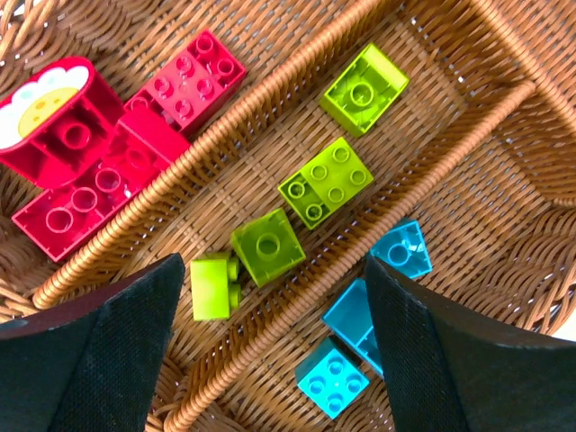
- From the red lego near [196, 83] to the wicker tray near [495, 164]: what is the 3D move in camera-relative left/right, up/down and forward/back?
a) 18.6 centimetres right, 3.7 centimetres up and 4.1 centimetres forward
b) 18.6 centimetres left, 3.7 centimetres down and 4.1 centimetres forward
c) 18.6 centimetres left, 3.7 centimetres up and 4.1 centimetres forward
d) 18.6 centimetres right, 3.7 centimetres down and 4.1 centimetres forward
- d
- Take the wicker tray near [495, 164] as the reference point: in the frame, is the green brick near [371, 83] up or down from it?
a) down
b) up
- b
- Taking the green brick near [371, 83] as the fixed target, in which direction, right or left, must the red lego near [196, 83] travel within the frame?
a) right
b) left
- a
